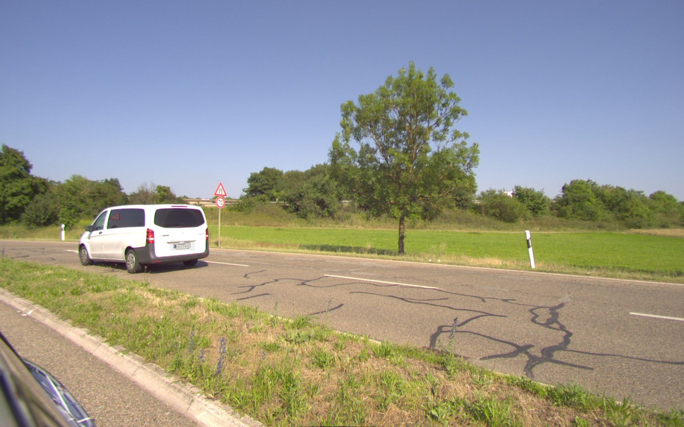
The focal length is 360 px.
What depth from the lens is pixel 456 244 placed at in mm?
25688

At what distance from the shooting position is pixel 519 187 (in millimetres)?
67616

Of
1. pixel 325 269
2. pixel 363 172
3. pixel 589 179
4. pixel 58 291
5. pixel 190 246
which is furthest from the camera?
pixel 589 179

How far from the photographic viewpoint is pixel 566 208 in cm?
6767

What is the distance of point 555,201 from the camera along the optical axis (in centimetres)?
7839

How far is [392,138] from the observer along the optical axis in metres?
16.8

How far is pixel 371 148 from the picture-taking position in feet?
45.7

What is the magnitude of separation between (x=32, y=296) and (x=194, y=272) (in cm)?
395

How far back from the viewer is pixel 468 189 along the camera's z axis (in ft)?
44.2

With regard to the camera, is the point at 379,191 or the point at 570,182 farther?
the point at 570,182

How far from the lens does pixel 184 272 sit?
9717mm

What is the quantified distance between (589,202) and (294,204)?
5747 centimetres

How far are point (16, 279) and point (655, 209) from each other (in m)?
105

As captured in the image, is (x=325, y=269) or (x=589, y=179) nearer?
(x=325, y=269)

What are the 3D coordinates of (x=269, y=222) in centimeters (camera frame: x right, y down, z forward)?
(-1091, 163, 5774)

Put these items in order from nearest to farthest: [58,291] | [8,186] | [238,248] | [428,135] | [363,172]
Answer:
[58,291], [428,135], [363,172], [238,248], [8,186]

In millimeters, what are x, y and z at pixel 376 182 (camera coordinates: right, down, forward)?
(1535, -1141, 13940)

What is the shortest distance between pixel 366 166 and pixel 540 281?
343 inches

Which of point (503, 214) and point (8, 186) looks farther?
point (503, 214)

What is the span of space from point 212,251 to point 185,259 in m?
0.81

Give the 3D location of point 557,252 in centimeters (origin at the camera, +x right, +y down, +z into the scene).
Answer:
(1344, 237, 2165)

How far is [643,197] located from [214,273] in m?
96.8

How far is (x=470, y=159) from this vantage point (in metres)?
13.4
